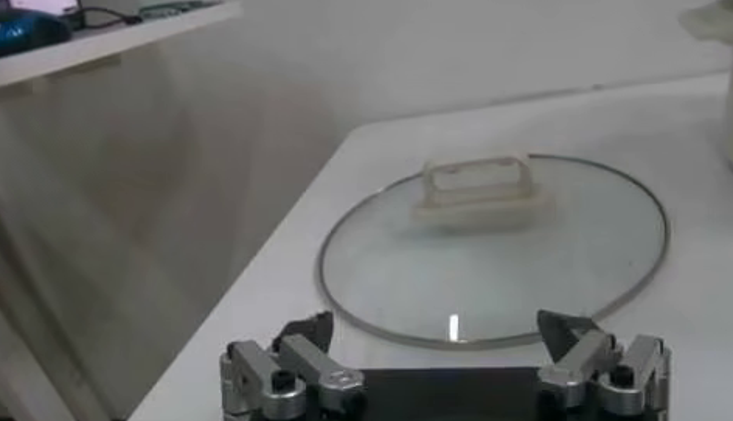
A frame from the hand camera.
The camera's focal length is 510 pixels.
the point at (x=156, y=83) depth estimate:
841 mm
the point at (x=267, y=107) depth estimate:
815 mm
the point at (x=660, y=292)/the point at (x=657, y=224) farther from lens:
the point at (x=657, y=224)
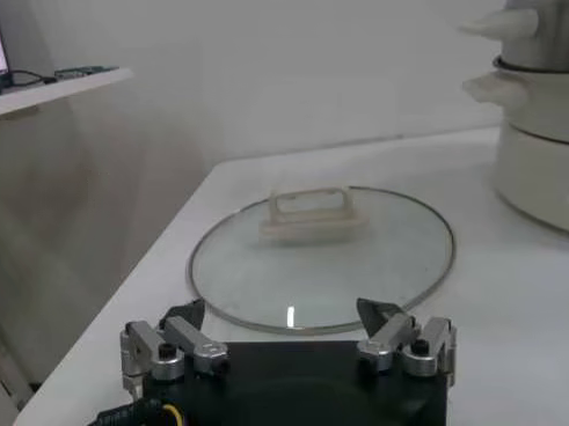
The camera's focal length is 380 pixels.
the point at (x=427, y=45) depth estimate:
650 mm
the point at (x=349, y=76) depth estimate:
684 mm
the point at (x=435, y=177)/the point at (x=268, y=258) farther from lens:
the point at (x=435, y=177)
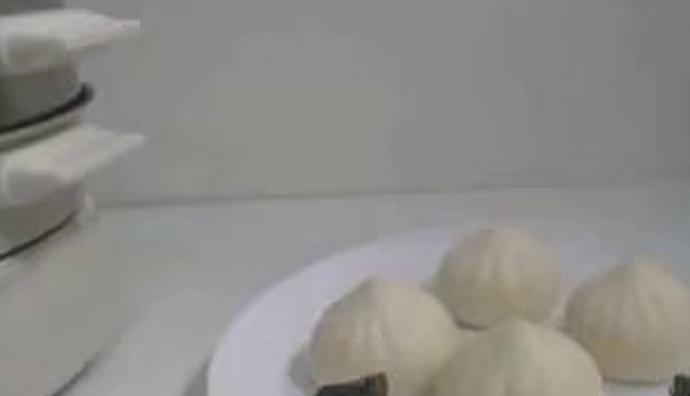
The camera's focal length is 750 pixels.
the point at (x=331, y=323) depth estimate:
400 mm
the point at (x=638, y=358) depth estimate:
359 mm
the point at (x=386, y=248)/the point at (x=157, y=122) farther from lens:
the point at (x=157, y=122)
